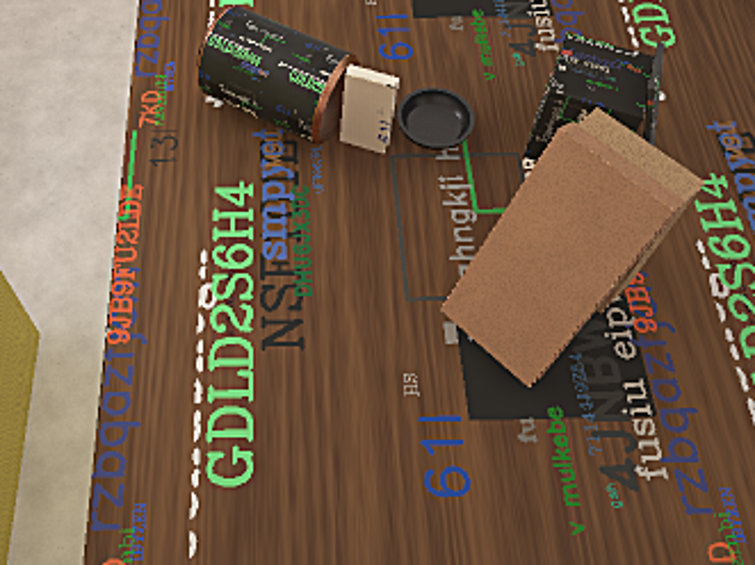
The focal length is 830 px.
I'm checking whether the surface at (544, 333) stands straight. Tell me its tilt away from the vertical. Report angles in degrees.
27
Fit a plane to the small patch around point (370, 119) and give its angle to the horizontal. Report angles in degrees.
90
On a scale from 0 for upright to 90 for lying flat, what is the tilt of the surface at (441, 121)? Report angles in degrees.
90
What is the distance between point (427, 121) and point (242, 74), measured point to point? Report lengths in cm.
15.7
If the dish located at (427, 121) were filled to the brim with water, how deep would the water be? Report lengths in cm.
1.0
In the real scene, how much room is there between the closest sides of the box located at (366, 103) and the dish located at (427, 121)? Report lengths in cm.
1.1
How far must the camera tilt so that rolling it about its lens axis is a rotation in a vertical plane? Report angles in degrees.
61
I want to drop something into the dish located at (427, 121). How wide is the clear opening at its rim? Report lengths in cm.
5.5
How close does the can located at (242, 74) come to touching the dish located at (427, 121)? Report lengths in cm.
3.6
